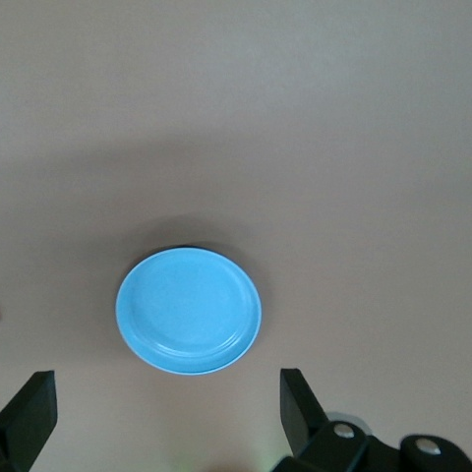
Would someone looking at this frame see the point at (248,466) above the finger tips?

No.

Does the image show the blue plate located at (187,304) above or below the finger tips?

In the image, the blue plate located at (187,304) is above the finger tips.

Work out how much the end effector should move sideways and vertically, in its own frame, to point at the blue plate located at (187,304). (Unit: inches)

It's 0.3 inches to the right and 3.0 inches down.

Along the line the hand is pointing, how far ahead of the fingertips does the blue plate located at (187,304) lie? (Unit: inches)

About 14.4 inches, forward only.

